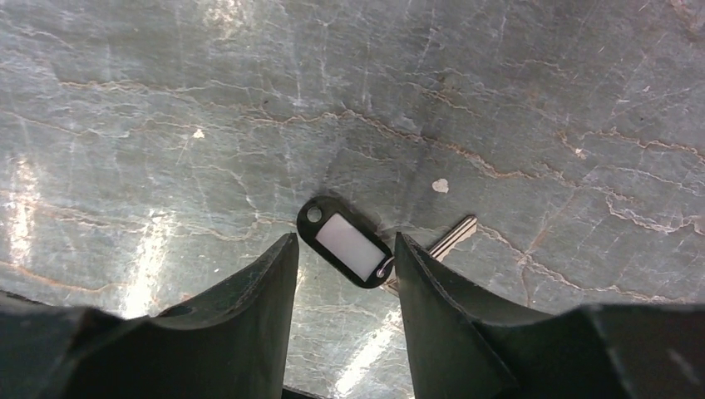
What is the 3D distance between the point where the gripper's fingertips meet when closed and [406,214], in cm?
2.9

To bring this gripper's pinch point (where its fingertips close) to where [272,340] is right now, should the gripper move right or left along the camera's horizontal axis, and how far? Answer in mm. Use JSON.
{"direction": "left", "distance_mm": 20}

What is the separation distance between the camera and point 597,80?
0.13 metres

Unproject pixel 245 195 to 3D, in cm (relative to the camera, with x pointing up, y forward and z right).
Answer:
(0.2, 15.1, -4.4)

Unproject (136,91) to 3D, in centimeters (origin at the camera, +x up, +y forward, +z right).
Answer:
(4.0, 13.1, -7.9)

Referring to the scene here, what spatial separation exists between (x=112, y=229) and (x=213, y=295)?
0.10m

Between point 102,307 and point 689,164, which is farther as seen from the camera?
point 102,307

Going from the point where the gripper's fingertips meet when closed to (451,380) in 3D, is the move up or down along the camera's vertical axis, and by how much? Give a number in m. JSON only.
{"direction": "down", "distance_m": 0.018}

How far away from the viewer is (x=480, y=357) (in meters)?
0.06

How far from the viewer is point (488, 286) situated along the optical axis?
0.17 m

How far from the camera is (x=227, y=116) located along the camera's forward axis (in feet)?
0.44

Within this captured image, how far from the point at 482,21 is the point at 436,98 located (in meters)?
0.03

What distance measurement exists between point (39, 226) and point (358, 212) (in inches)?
5.64

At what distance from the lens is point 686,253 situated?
162 millimetres

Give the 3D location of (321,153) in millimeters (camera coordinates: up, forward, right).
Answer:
(18, 142, -12)

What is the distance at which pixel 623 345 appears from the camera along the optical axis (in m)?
0.03

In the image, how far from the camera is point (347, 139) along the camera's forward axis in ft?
0.46

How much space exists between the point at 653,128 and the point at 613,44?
1.53 inches

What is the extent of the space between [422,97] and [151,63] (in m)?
0.10

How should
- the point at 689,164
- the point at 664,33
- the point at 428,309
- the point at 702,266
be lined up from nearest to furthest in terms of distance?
the point at 428,309 < the point at 664,33 < the point at 689,164 < the point at 702,266

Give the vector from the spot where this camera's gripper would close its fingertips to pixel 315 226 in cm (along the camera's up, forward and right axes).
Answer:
(0.7, 0.1, -1.3)

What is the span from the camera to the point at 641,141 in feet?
0.45

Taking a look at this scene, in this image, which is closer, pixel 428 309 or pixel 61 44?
pixel 428 309

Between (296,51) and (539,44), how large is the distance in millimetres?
84

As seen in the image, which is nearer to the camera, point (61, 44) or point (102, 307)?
point (61, 44)

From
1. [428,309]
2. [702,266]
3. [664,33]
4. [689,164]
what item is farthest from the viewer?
[702,266]

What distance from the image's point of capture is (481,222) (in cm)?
15.6
